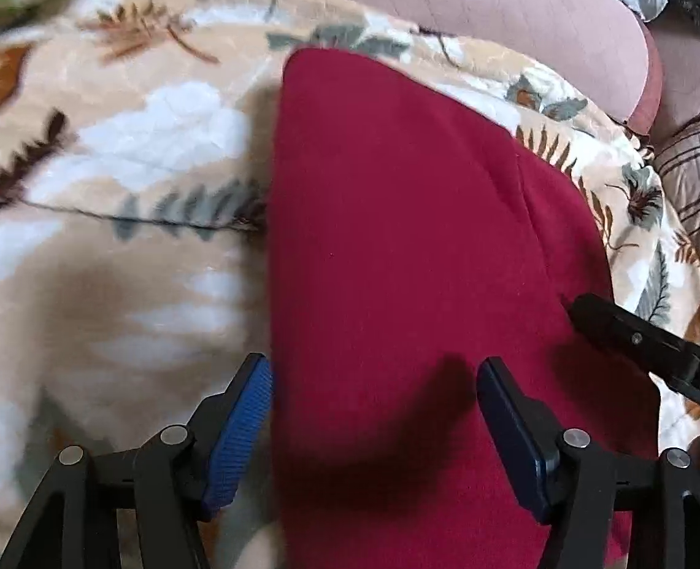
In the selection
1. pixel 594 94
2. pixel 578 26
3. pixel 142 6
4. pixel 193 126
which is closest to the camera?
pixel 193 126

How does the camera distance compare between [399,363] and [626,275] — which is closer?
[399,363]

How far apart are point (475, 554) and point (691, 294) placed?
1.478 feet

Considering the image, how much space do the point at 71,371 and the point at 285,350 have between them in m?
0.098

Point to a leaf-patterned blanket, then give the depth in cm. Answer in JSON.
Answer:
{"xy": [72, 215], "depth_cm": 15.0}

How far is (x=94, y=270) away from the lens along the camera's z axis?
0.146 metres

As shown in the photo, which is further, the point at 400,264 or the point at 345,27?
the point at 345,27

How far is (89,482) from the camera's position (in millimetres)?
59

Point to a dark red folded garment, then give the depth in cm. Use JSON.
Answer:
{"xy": [408, 269], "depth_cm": 13.7}

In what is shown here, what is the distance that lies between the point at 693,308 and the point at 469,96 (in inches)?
14.53

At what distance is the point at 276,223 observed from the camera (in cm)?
14.2

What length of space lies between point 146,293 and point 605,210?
0.384m

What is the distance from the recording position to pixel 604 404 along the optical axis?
0.129m

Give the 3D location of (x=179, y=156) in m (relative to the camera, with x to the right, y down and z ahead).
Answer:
(-0.095, -0.070, 0.186)

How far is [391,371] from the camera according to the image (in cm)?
12.1

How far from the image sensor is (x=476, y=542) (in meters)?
0.097

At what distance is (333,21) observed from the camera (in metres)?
0.294

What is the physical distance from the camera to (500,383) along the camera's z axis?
0.313 feet

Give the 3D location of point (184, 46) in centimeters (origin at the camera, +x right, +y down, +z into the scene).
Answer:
(-11.2, -15.4, 19.5)
